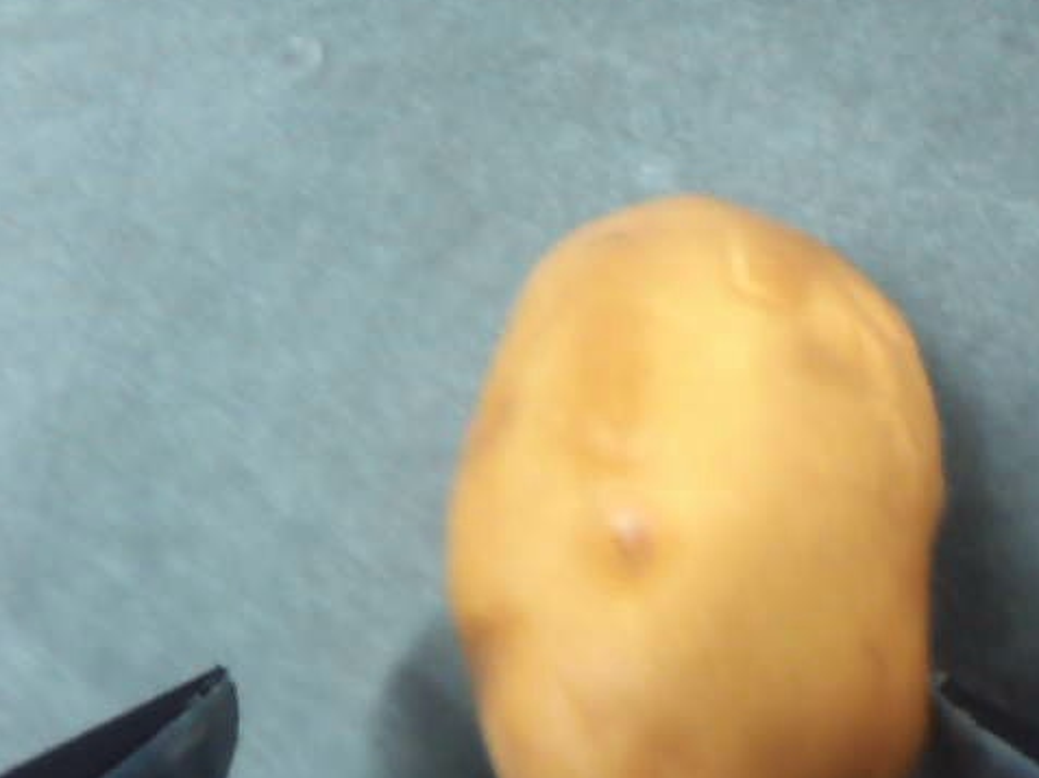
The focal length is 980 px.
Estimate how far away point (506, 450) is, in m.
0.115
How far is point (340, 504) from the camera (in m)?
0.175
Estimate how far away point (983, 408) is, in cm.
16.0
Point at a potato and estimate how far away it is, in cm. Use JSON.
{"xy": [698, 502], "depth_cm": 10.1}
